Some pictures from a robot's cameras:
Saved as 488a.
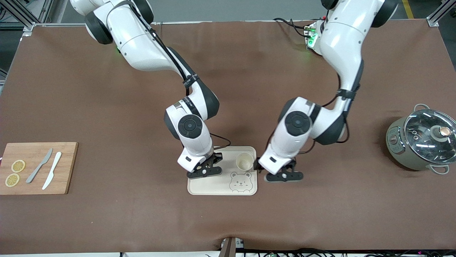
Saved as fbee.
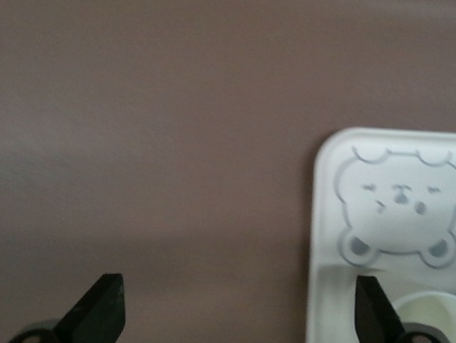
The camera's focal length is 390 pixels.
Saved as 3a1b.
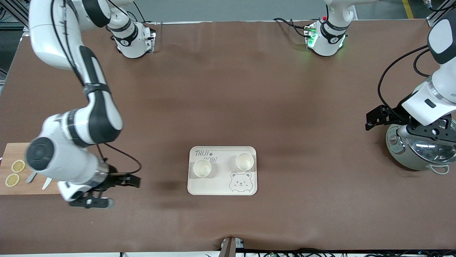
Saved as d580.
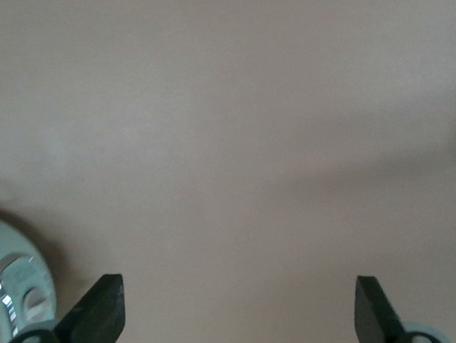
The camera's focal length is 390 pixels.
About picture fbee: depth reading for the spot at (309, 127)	29.5 cm
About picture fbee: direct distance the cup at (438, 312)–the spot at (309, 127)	16.3 cm
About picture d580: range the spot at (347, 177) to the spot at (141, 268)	30.8 cm
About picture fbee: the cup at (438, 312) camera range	27.5 cm
